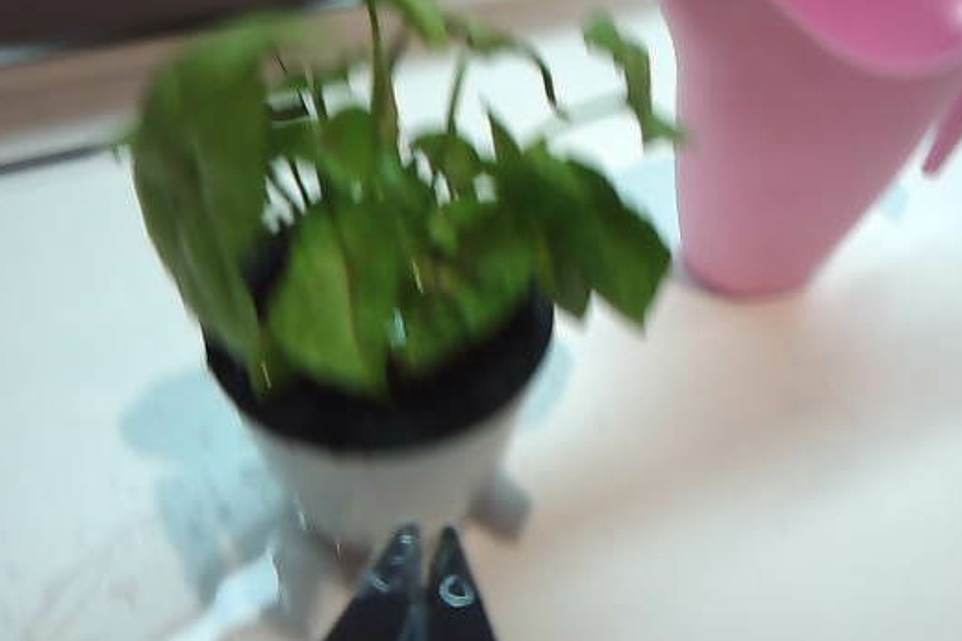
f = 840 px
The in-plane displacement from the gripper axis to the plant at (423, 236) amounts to 1.8 centimeters to the left and 4.6 centimeters down.
